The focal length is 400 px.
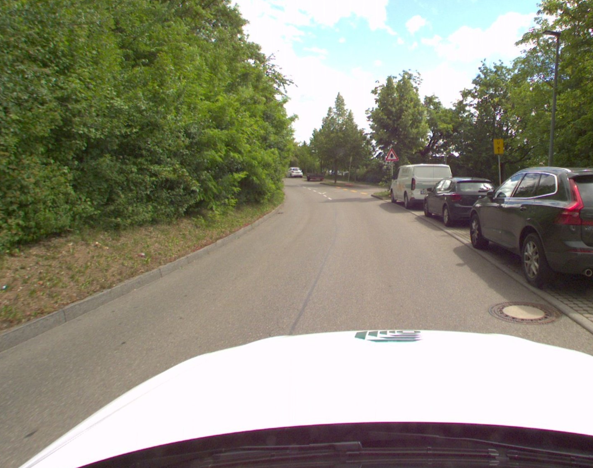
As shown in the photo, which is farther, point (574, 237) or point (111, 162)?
point (111, 162)

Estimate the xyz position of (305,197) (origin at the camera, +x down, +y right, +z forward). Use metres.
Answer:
(-2.39, 0.79, 27.36)

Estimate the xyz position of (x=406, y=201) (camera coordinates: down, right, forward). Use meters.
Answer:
(-1.35, 4.86, 17.00)

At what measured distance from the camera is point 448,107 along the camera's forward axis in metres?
45.1

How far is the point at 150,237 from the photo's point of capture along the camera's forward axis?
8.26m

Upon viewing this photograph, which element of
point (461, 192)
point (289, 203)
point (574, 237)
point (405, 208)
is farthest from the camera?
point (289, 203)

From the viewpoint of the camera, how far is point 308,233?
11.6 metres

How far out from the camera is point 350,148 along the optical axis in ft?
134

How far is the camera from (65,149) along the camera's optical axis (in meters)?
6.65

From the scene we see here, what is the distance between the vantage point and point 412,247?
8.50 meters

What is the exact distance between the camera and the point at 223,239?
33.6 ft

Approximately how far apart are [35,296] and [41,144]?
87.0 inches

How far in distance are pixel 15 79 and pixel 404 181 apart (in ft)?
47.4

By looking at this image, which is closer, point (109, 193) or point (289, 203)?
point (109, 193)

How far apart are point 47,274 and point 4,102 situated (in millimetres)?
2161

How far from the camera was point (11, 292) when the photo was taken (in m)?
5.17

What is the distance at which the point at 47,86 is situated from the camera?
6.23 m

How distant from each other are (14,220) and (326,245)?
5369 mm

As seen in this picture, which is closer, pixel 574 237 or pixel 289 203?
pixel 574 237

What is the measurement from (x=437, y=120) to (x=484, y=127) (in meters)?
8.76

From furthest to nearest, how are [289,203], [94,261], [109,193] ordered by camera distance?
1. [289,203]
2. [109,193]
3. [94,261]

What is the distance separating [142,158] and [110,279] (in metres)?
3.26

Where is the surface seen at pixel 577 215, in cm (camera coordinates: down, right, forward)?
(-17, 321, 407)
